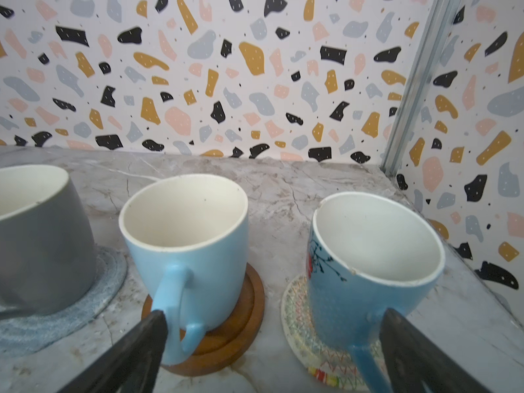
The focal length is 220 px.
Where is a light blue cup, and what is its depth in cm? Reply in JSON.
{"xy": [183, 220], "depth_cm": 19.3}
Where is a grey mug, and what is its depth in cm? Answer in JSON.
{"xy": [28, 235], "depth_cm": 14.9}
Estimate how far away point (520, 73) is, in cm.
28.8
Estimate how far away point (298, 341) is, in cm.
18.6
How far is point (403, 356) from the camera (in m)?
0.08
